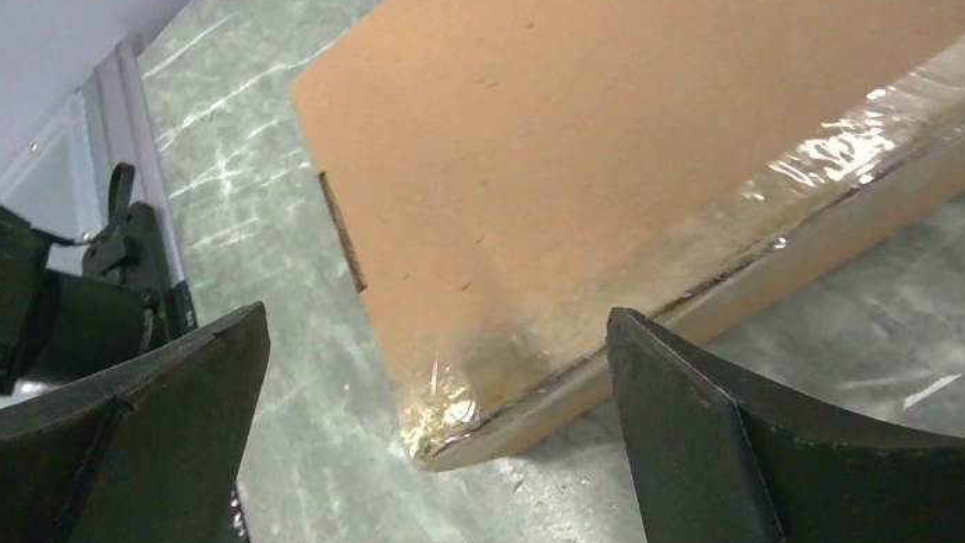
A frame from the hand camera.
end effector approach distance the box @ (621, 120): 0.069 m.
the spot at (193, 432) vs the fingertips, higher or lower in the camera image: Lower.
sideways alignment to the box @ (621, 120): Right by 0.055 m.
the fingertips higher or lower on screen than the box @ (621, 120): Lower.
